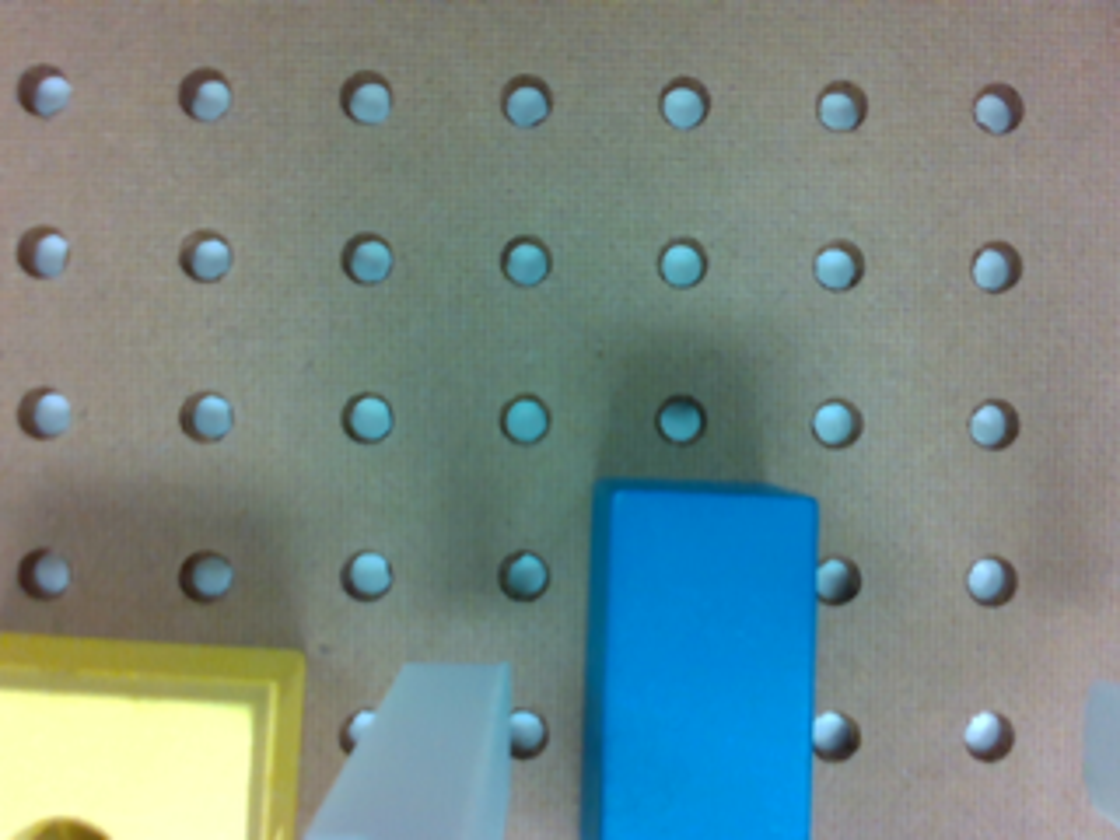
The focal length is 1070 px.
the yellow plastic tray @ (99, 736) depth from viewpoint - 5.5 inches
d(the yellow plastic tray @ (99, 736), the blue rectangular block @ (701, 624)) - 3.1 inches
